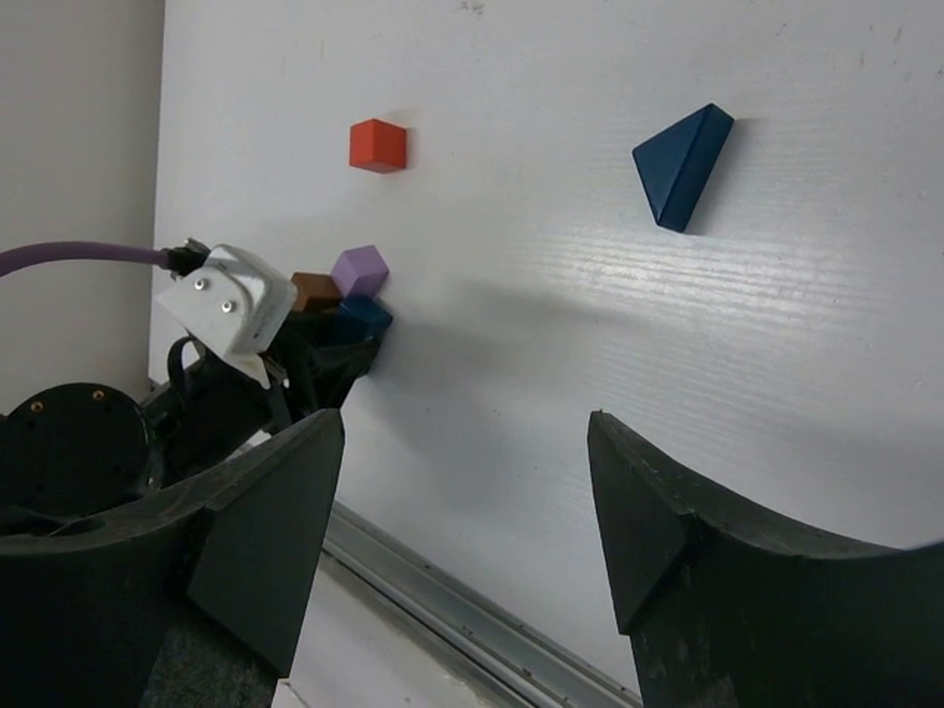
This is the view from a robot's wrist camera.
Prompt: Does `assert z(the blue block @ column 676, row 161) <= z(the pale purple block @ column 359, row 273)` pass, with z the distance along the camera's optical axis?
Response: yes

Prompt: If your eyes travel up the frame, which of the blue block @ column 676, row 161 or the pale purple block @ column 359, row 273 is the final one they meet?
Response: the blue block

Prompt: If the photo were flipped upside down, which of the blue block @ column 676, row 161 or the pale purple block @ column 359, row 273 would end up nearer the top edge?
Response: the pale purple block

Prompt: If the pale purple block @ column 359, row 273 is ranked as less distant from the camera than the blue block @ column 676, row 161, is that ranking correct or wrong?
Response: wrong

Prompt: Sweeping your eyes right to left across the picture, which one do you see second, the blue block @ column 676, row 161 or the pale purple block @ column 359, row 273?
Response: the pale purple block

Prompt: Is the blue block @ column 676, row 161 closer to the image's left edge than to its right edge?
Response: no

